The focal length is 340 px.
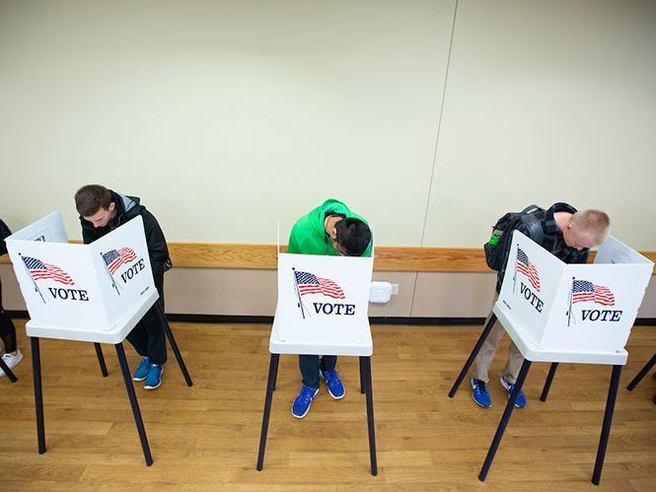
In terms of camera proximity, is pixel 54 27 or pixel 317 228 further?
pixel 54 27

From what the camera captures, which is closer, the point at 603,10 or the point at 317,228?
the point at 317,228

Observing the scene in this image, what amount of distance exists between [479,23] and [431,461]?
248 centimetres

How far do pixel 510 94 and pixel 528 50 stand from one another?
254 mm

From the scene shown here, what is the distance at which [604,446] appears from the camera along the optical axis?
1588mm

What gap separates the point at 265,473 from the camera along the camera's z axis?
1.65m

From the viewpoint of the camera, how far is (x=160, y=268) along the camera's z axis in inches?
73.9

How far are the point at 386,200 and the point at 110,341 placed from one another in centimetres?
181

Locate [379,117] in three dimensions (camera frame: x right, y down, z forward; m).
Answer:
(0.33, -0.84, 2.23)

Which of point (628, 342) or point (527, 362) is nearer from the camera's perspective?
point (527, 362)

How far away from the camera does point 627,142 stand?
2354mm

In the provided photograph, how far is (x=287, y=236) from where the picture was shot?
2499 mm

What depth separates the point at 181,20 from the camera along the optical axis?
2.01 meters

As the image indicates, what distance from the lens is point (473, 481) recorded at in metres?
1.66

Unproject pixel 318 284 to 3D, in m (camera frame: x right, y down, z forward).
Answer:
(-0.04, 0.14, 1.28)

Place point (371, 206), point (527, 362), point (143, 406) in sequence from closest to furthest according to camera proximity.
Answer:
1. point (527, 362)
2. point (143, 406)
3. point (371, 206)

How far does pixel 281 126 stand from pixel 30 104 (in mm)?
1586

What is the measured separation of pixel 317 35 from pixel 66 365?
2689 mm

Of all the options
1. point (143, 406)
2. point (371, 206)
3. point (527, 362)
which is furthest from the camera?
point (371, 206)

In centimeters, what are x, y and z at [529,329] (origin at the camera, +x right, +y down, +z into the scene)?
(89, 37, 154)

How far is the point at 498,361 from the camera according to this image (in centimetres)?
248

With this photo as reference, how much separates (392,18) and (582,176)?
5.54 feet

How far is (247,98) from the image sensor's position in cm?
216
